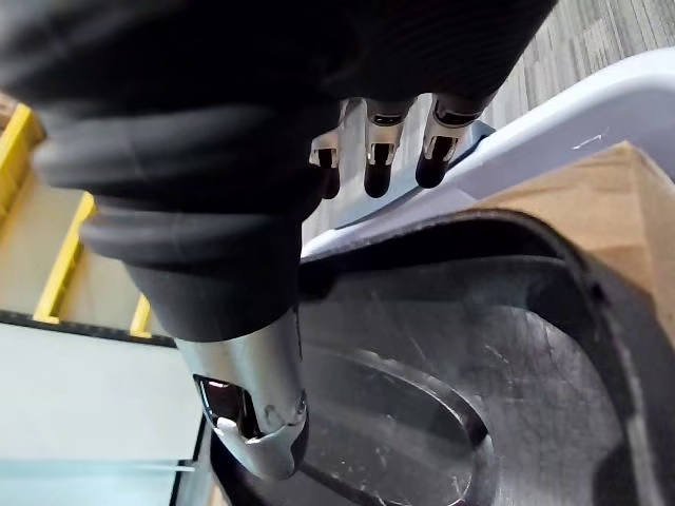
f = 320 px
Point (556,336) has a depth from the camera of 14.8 centimetres.
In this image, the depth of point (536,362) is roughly 14.9 centimetres.
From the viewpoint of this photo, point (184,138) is 4.6 centimetres away.
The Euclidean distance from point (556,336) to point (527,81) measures 84.5 centimetres.
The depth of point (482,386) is 16.8 centimetres.
